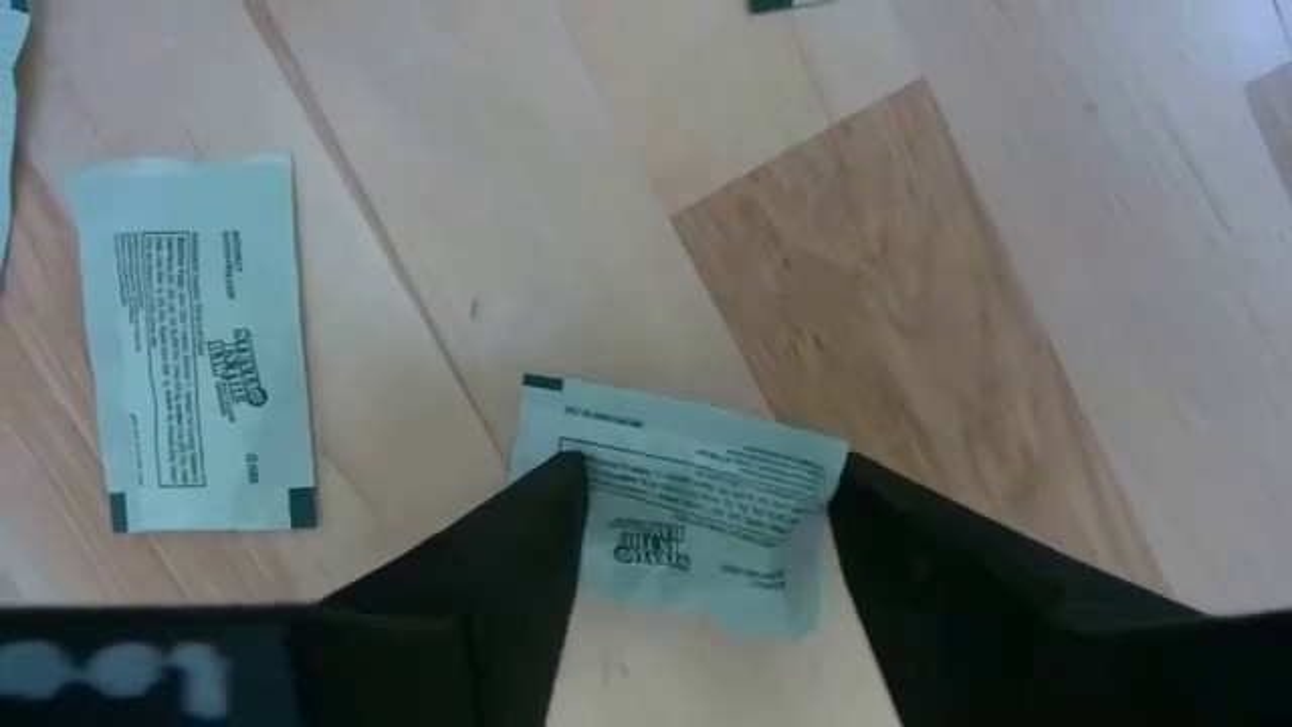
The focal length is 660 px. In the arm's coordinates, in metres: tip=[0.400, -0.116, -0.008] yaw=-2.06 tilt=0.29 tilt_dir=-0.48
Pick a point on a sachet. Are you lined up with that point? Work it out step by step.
Sachet: pixel (810, 485)
Where the gripper would land: (710, 483)
Error right in the picture: about 0.015 m
Error up in the picture: about 0.001 m
Picture right, in the arm's axes = (cos(yaw), sin(yaw)) = (cos(-2.06), sin(-2.06)) = (-0.470, -0.883)
Picture up, in the arm's axes = (-sin(yaw), cos(yaw)) = (0.883, -0.470)
Move = error right * picture right + error up * picture up = 0.015 * (-0.470, -0.883) + 0.001 * (0.883, -0.470) = (-0.006, -0.014) m
New position = tip + move = (0.400, -0.116) + (-0.006, -0.014) = (0.394, -0.130) m
Distance to move = sqrt((-0.006)^2 + (-0.014)^2) = 0.015 m
Lined up (within 0.02 m)? 0.015 < 0.02, so yes
